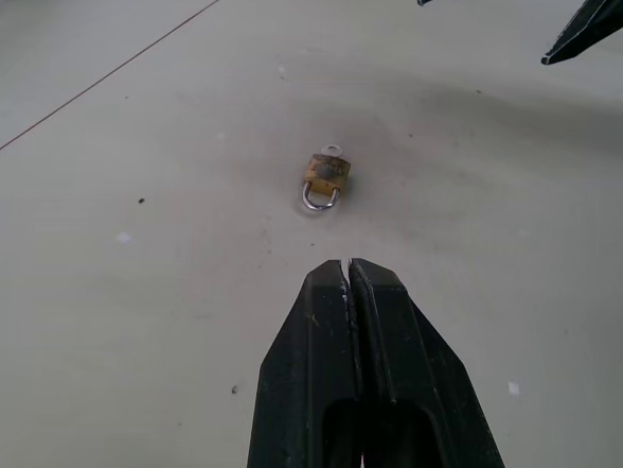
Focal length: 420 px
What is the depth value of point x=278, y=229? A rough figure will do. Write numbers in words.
Two hundred eighteen millimetres.
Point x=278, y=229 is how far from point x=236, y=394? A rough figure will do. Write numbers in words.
Eighty-seven millimetres.
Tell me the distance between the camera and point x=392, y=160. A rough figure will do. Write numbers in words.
Two hundred sixty-two millimetres.
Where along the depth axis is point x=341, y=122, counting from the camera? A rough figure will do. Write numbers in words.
Two hundred eighty-three millimetres.
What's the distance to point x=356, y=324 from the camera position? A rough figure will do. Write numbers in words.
Seventy-four millimetres.
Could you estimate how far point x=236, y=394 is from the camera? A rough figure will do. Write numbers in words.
One hundred sixty-one millimetres.
